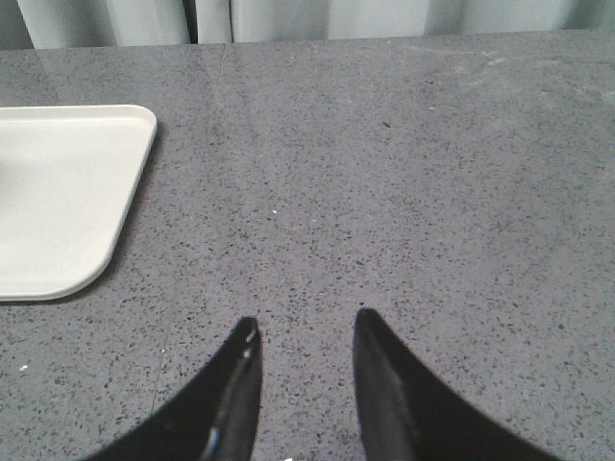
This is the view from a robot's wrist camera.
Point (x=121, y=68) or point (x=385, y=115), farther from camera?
Point (x=121, y=68)
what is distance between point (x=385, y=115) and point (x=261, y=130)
Around 5 inches
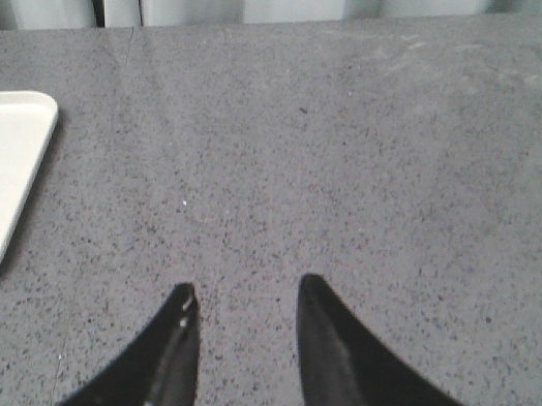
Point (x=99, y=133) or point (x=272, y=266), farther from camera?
Point (x=99, y=133)
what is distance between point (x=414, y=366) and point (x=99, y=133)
Around 12 inches
